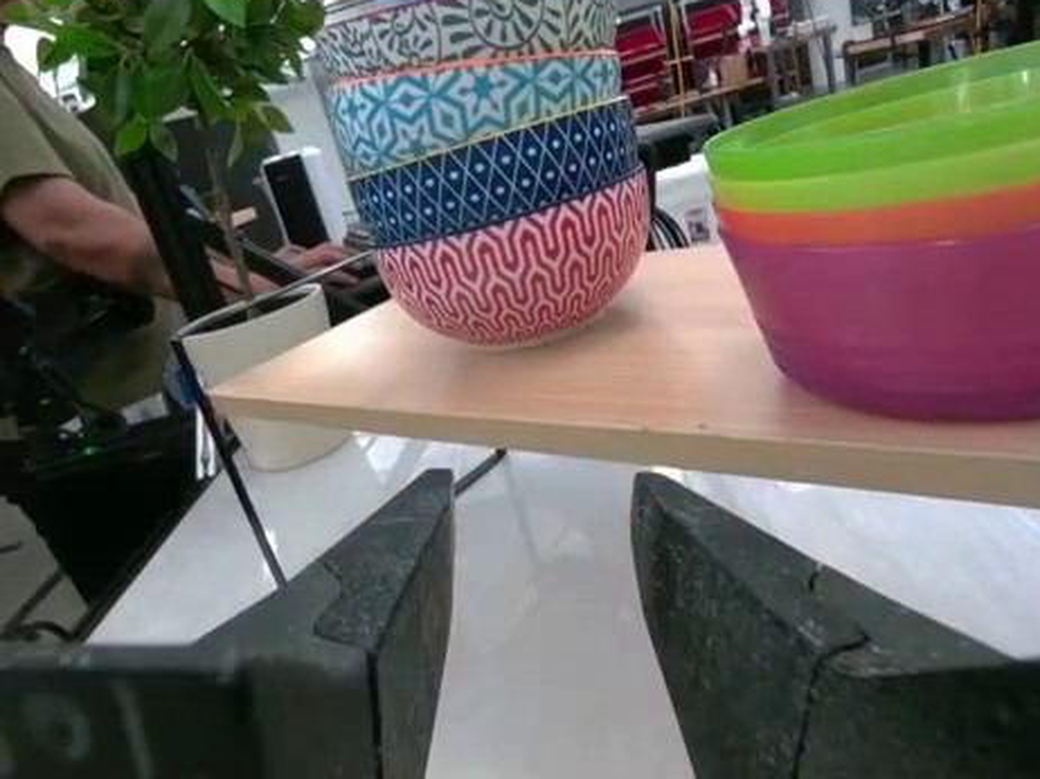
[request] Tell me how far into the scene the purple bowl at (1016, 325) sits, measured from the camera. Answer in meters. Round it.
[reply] approximately 0.16 m
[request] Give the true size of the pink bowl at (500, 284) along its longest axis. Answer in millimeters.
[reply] approximately 105 mm
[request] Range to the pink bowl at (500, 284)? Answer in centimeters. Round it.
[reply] approximately 28 cm
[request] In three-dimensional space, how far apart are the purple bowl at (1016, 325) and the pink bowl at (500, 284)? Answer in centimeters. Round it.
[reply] approximately 16 cm
